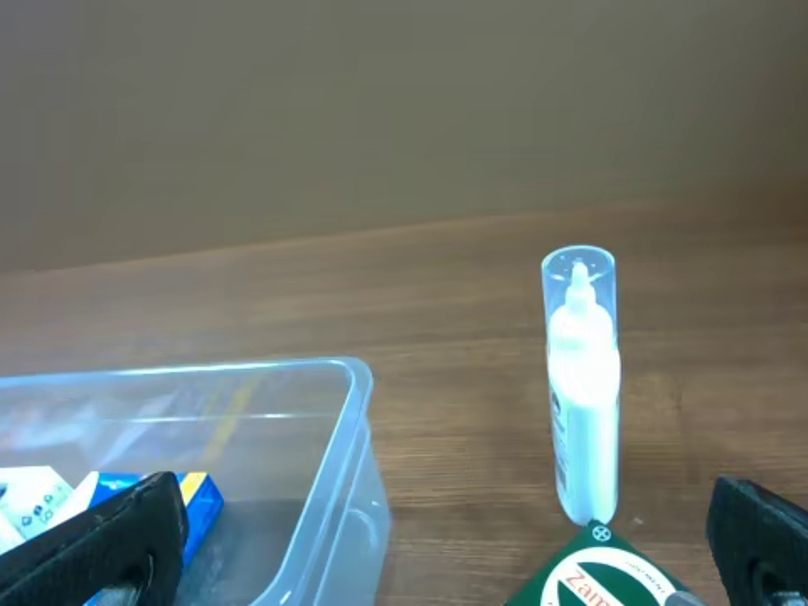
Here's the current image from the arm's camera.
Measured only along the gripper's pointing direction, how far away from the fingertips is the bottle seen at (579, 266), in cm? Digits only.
13

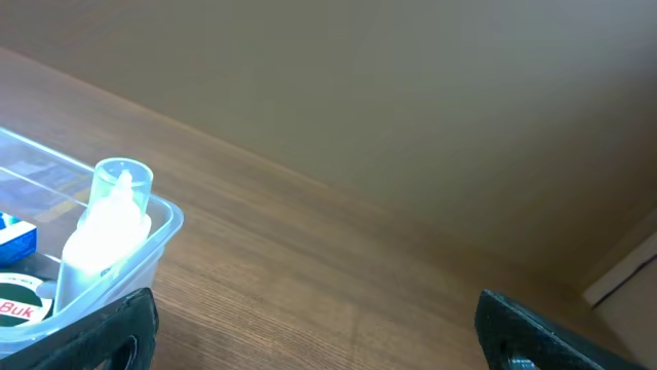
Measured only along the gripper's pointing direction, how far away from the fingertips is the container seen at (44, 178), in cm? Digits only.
17

